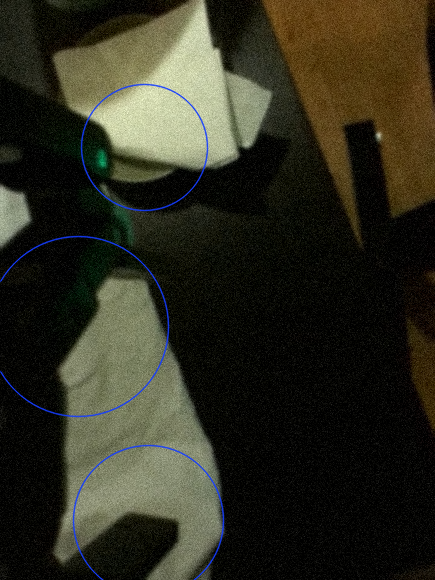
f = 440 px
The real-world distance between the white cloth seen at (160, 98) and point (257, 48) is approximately 152 mm.
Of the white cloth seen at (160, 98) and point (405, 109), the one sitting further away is point (405, 109).
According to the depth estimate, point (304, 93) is 1289 mm from the camera.
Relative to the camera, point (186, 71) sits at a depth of 444 mm.
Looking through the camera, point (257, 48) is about 526 mm away.
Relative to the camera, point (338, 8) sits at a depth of 1300 mm.
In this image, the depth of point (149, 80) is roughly 460 mm.
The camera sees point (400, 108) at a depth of 1296 mm.
